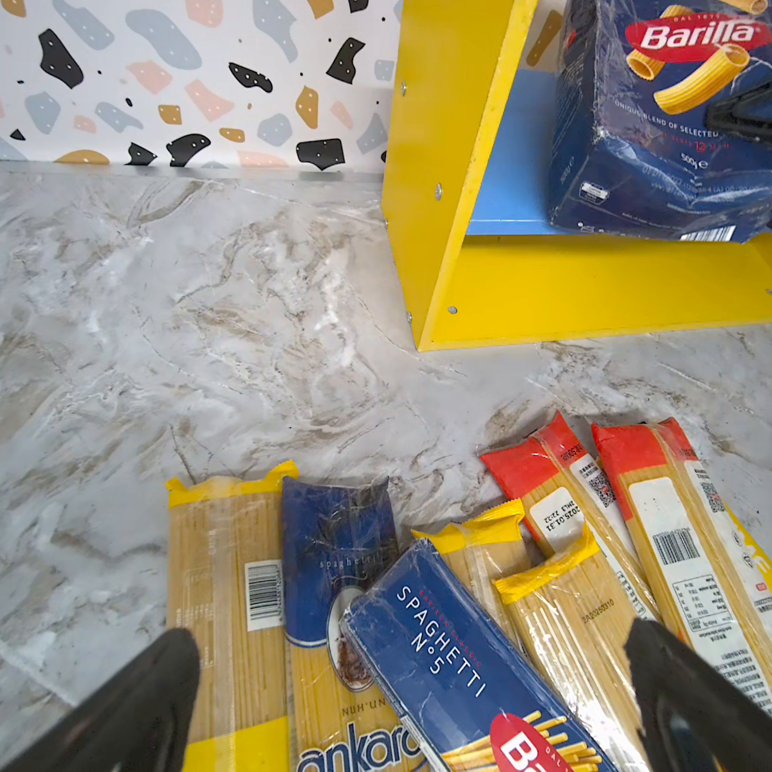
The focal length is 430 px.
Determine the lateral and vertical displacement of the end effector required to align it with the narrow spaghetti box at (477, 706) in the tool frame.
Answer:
right by 3.6 cm, down by 15.9 cm
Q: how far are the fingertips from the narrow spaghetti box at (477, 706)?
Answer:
approximately 18.4 cm
